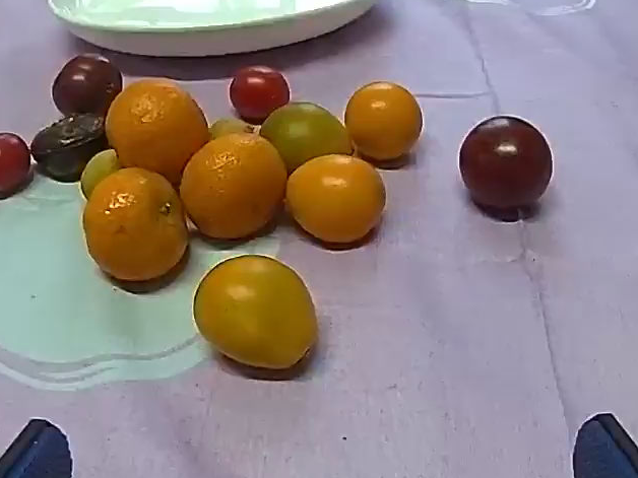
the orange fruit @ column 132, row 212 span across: 4 centimetres
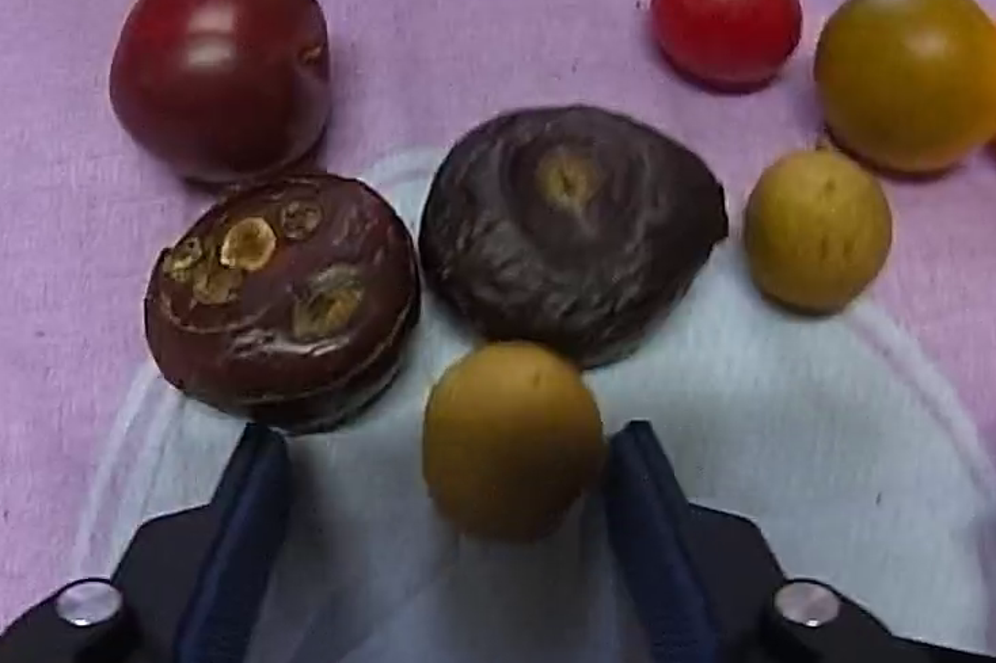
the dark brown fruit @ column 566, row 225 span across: 4 centimetres
